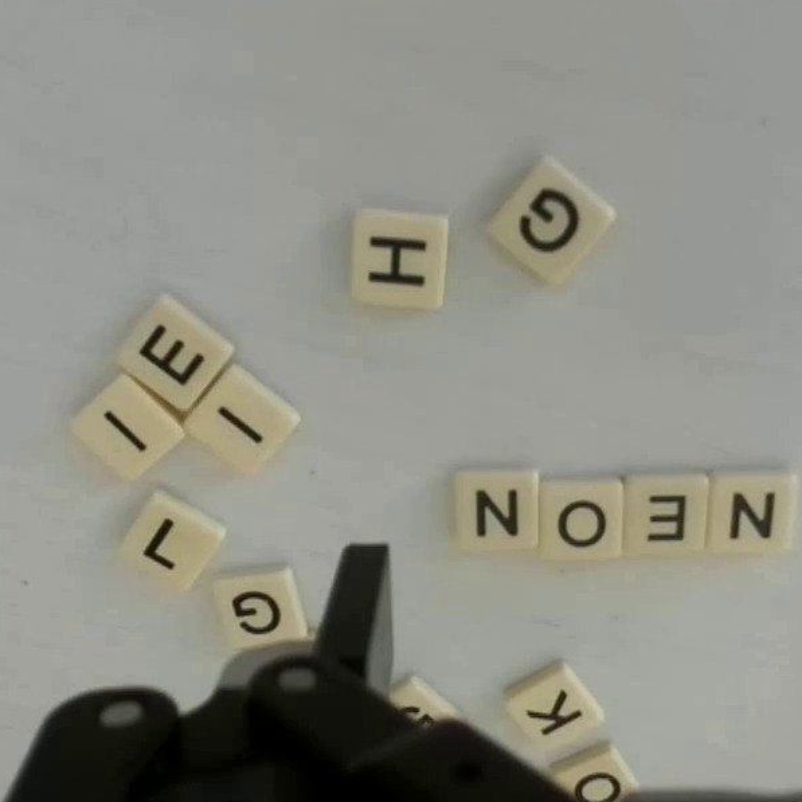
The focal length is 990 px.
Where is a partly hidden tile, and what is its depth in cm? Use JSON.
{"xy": [125, 423], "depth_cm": 21.0}
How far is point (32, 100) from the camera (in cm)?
18.8
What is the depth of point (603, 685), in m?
0.24
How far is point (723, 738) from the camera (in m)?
0.25
